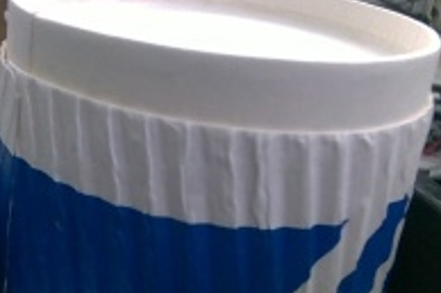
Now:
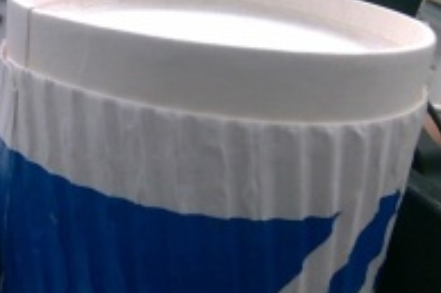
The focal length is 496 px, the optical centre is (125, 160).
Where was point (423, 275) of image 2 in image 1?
on the gripper
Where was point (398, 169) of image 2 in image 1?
on the gripper
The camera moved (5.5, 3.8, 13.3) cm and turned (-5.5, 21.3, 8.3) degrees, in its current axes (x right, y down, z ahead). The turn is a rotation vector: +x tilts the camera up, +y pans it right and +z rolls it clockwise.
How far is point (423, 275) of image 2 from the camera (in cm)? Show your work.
In image 1: it moves with the camera, so can't triangulate
Estimated depth ≈ 8.0 cm
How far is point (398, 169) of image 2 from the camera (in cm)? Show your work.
In image 1: it moves with the camera, so can't triangulate
Estimated depth ≈ 6.7 cm
